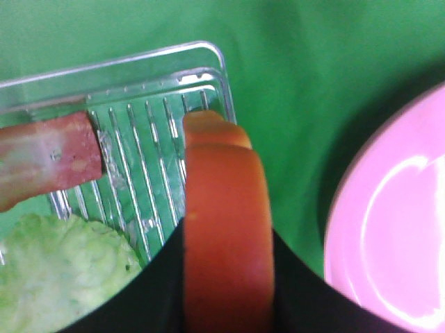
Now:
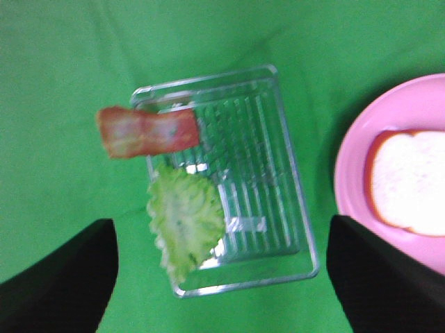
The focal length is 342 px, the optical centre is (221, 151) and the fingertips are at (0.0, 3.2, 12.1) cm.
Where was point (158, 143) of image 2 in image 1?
[24, 178]
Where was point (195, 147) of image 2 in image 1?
[97, 181]
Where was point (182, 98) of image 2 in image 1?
[70, 99]
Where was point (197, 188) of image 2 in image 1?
[104, 246]
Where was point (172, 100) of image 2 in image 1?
[52, 103]
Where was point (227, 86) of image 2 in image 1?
[146, 77]
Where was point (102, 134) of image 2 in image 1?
out of view
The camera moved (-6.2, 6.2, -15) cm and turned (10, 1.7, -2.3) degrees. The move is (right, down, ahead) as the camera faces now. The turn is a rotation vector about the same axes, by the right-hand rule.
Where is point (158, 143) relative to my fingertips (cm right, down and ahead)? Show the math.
Same point in image 1: (24, 178)
Lens distortion: small
Corrected for the turn = (24, 178) rotated by (-10, -1.7, 2.3) degrees = (2, 232)
Shift in x = 2 - 158 = -156 px
Pixels from centre = 2 - 221 = -219 px
Depth = (focal length * move right - pixels from centre * move ahead) / shift = (342 * (-6.2) - (-219) * (-15)) / (-156) = (-2120.4 - 3285) / (-156) = -5405.4 / (-156) = 34.6 cm
Right of the camera = (x - centre x) * depth / focal length = (158 - 221) * 34.6 / 342 = -6.4 cm
Down from the camera = (y - centre y) * depth / focal length = (143 - 151) * 34.6 / 342 = -0.8 cm
Offset = (right, down, depth) - fingertips = (-6.4, -0.8, 34.6) - (0.0, 3.2, 12.1) = (-6.4, -4.0, 22.5) cm
If I closed now, would that point be between the fingertips? no
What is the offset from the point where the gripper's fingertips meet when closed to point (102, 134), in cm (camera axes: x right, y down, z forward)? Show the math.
Same point in image 1: out of view, so can't triangulate
Depth by eye: about 26.7 cm
Right of the camera = (x - centre x) * depth / focal length = (102 - 221) * 26.7 / 342 = -9.3 cm
Down from the camera = (y - centre y) * depth / focal length = (134 - 151) * 26.7 / 342 = -1.3 cm
Offset = (right, down, depth) - fingertips = (-9.3, -1.3, 26.7) - (0.0, 3.2, 12.1) = (-9.3, -4.5, 14.6) cm
If I closed now, would that point be between the fingertips? no
